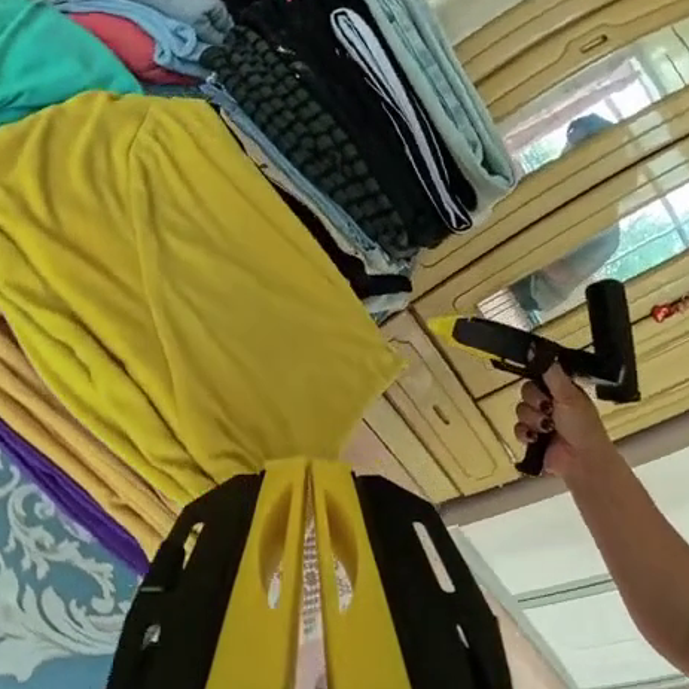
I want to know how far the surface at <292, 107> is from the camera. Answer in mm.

I'd say 416 mm.

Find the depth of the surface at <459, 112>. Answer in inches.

14.1 in from the camera.

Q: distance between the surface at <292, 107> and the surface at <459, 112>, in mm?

My estimate is 165 mm.

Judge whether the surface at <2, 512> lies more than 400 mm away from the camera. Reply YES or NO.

NO

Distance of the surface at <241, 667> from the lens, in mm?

About 54 mm.

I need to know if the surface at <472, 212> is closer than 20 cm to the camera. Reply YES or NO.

NO

